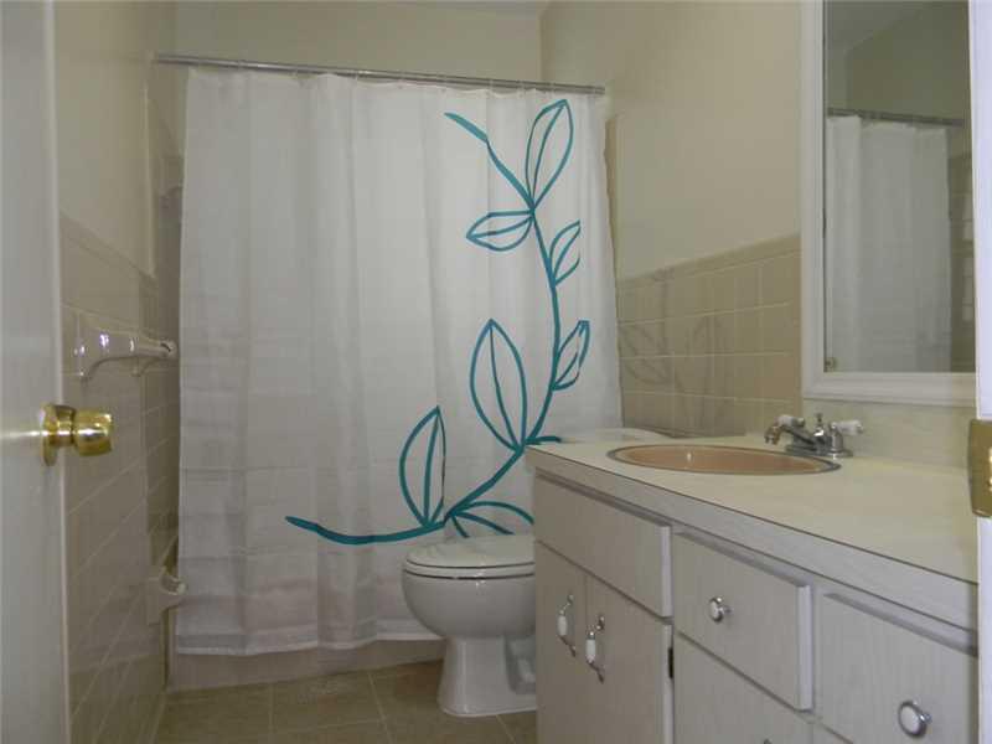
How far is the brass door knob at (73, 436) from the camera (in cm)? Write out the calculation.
Edges: (41, 434), (112, 434)
Real size ≈ 7.5 cm
Size in pixels = 112 − 41 = 71 px
Focal length ≈ 800 px
Depth = focal length × real size / size in pixels = 800 × 7.5 / 71 = 84.5 cm
